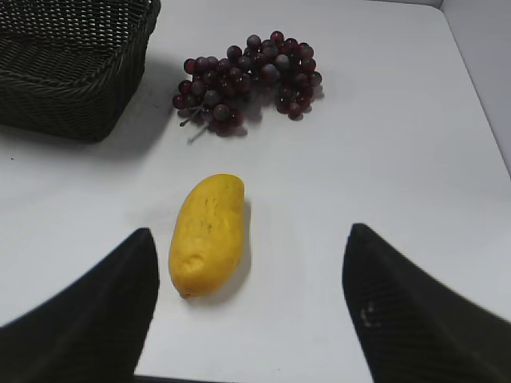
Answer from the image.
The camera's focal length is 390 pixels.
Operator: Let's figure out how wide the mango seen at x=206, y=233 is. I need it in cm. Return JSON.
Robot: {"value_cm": 6.1}
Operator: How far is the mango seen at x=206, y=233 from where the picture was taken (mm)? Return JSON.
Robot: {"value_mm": 325}
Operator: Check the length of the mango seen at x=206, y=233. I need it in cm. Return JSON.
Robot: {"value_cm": 10.8}
